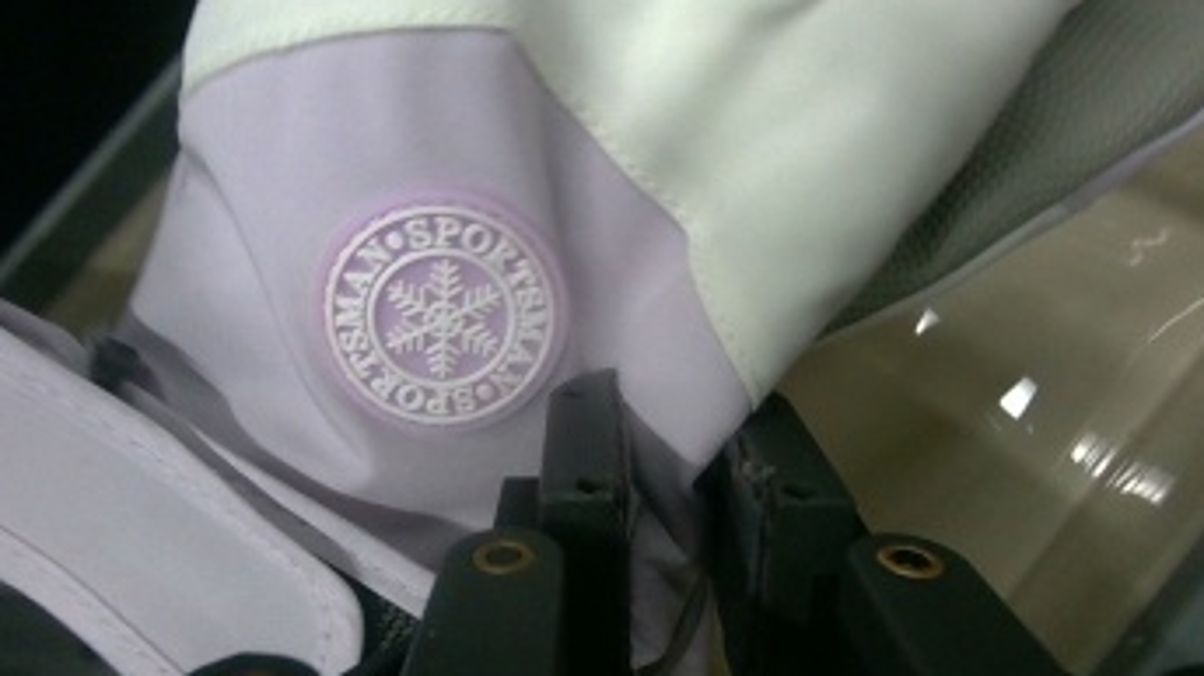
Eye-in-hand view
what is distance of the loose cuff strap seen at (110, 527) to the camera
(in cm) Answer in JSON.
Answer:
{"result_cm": 9.4}
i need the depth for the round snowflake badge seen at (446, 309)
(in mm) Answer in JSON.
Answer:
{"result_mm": 81}
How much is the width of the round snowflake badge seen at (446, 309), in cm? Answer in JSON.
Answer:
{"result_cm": 2.5}
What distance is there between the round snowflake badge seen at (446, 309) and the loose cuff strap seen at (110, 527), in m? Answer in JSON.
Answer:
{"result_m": 0.053}
